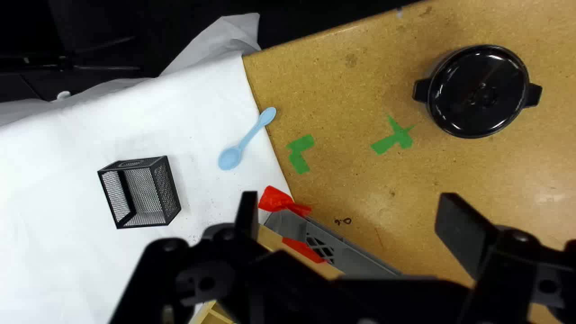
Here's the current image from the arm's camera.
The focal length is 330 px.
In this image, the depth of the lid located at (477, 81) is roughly 16.9 inches.
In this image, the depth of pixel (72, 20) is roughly 50.9 inches.
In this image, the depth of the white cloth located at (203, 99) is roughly 22.0 inches.
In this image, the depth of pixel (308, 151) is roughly 22.4 inches.
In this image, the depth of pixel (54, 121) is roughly 24.0 inches.
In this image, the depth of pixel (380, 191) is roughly 22.8 inches.
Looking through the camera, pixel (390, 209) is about 23.2 inches away.
